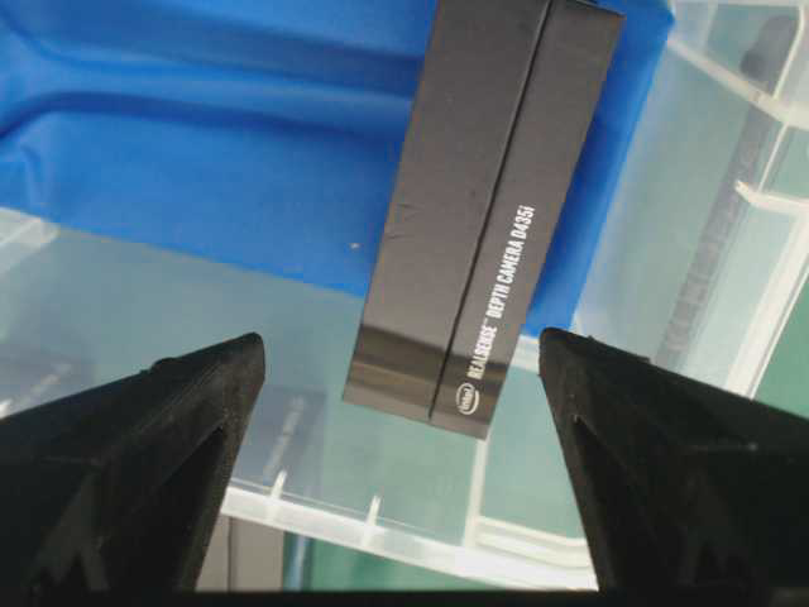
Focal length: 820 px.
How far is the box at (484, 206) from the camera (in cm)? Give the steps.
Real size ~ 5.0 cm
Edges: (396, 181), (555, 226)
Size in the image = sqrt((555 - 396)**2 + (226 - 181)**2) = 165 px
Depth = focal length * real size / size in the image = 820 * 5.0 / 165 = 24.8 cm
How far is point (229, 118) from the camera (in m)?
0.337
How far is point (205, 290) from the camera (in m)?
0.370
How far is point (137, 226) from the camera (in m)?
0.362
